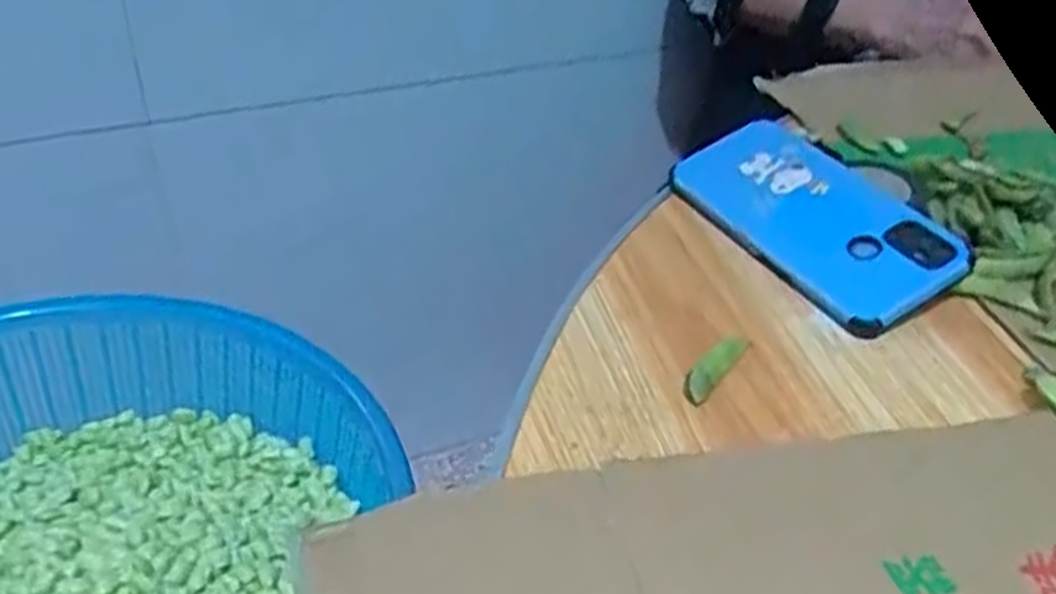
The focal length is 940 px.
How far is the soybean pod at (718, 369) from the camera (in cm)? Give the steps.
Edge pixels: (743, 337), (690, 402)
Actual size parallel to the image plane ≈ 3.9 cm
Apparent size = √((743 - 690)² + (402 - 337)²) = 84 px
Distance from the camera = focal length · actual size / apparent size = 940 · 3.9 / 84 = 43.6 cm
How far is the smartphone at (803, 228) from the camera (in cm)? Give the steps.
Edge pixels: (716, 141), (931, 302)
Actual size parallel to the image plane ≈ 14.7 cm
Apparent size = √((931 - 716)² + (302 - 141)²) = 269 px
Distance from the camera = focal length · actual size / apparent size = 940 · 14.7 / 269 = 51.4 cm
